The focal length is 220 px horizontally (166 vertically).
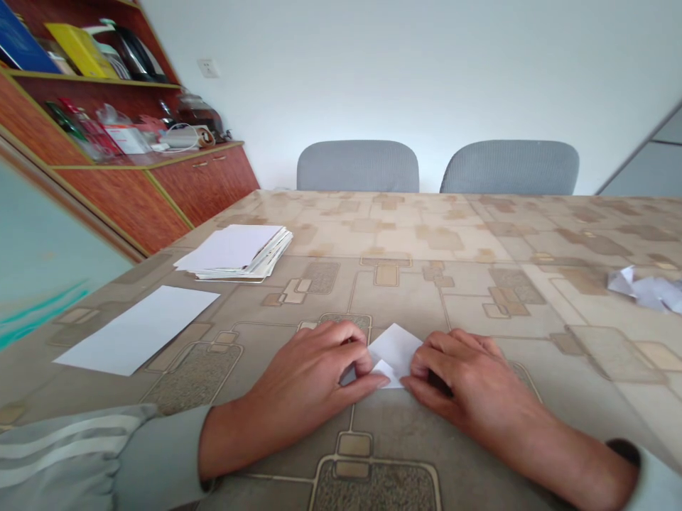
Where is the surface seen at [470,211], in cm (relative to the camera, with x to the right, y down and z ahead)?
(33.2, -15.2, 53.1)

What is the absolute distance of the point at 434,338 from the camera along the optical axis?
0.217m

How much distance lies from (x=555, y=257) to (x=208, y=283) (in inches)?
23.02

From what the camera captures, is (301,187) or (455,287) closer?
(455,287)

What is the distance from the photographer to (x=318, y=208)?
1.954 ft

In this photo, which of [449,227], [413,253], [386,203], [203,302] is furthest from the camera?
[386,203]

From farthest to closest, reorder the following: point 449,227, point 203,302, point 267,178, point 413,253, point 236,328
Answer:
1. point 267,178
2. point 449,227
3. point 413,253
4. point 203,302
5. point 236,328

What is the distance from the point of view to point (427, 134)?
4.417 feet

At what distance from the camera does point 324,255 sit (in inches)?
16.39

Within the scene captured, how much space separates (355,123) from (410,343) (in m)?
1.855

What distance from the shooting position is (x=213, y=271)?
0.347m

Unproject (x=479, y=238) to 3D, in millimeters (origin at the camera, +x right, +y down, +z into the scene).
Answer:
(284, -47, 422)

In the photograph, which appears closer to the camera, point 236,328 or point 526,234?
point 236,328

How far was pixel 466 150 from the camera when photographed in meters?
0.635

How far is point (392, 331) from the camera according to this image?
260 millimetres

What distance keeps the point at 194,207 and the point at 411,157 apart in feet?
3.738

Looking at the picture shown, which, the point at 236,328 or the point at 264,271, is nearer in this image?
the point at 236,328

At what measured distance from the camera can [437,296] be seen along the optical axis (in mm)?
306

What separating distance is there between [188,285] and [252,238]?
130mm

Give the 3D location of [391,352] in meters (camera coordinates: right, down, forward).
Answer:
(0.056, 0.141, 0.241)

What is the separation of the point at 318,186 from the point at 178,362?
2.075 feet

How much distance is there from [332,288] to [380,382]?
169mm

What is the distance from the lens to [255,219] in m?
0.564
